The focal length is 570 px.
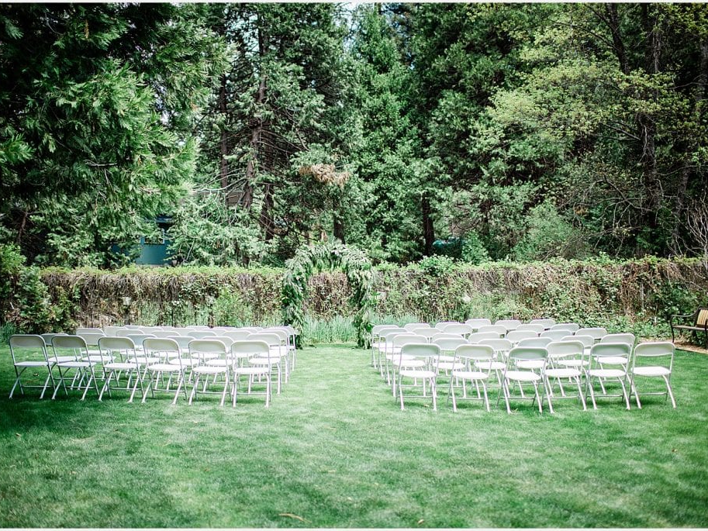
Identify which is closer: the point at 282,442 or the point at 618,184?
the point at 282,442

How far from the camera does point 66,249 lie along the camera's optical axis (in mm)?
20333

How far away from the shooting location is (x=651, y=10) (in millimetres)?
19660

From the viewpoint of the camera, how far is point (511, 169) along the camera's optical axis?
24701mm

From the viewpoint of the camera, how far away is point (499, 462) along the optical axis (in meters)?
5.41

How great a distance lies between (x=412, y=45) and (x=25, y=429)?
25659mm

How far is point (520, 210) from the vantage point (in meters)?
23.5

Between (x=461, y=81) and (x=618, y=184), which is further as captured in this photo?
(x=461, y=81)

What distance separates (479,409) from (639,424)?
1.84 meters

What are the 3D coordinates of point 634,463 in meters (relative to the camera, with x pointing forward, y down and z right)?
(5.42, 1.84, 2.61)

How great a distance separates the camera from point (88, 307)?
15.6 metres

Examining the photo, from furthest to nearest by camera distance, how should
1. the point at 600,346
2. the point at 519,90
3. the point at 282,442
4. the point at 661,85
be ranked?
the point at 519,90 > the point at 661,85 > the point at 600,346 > the point at 282,442

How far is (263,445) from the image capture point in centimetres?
588

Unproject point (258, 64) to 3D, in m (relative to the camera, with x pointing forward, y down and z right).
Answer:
(23.33, -8.20, -3.90)

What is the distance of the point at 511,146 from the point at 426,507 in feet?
69.5

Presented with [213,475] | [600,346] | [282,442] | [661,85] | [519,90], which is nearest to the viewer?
[213,475]

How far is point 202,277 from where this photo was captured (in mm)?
15607

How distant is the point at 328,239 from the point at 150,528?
837 inches

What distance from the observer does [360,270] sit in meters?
13.6

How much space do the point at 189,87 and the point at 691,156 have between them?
53.2 feet

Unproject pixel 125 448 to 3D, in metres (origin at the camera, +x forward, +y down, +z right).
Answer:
(5.71, 1.84, -2.30)

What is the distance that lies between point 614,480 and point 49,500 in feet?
15.2

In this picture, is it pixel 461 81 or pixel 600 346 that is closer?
pixel 600 346
